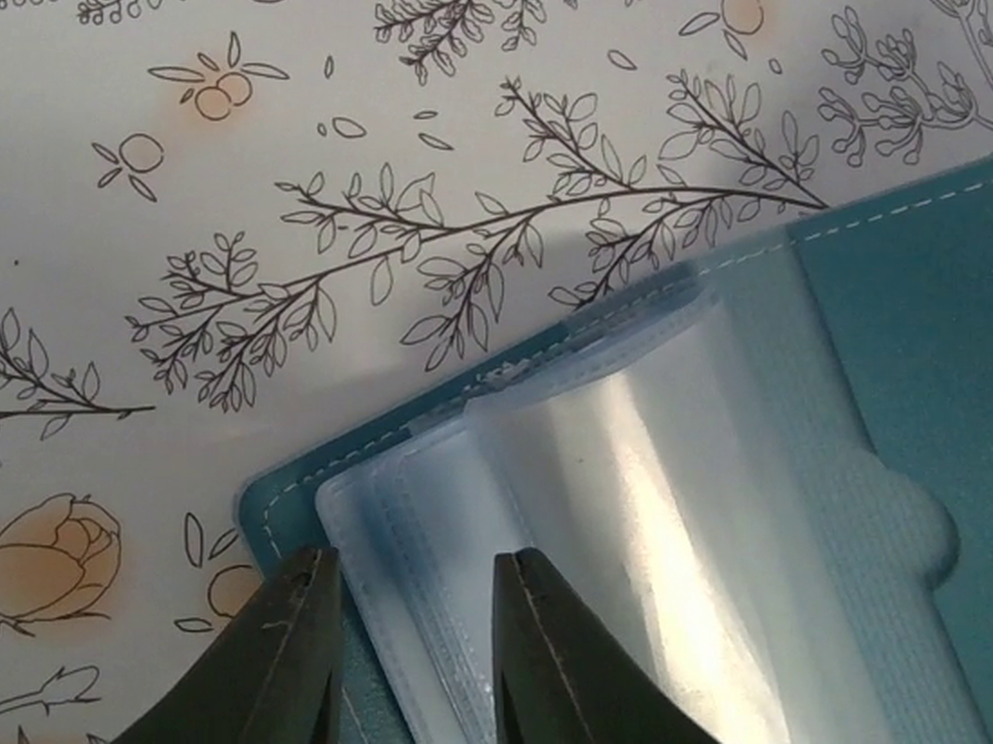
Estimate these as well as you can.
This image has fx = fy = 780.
1. How much reach is still needed along the approach axis to get level with the teal card holder at (946,309)? Give it in millimeters.
30
2. lateral delta fingertips to the teal card holder at (946,309)
Give it in millimeters. Positive means right.
76
3. In the wrist image, what vertical offset does the teal card holder at (946,309) have from the end effector's pointing axis? Give it in millimeters. Use signs: + is up.
24
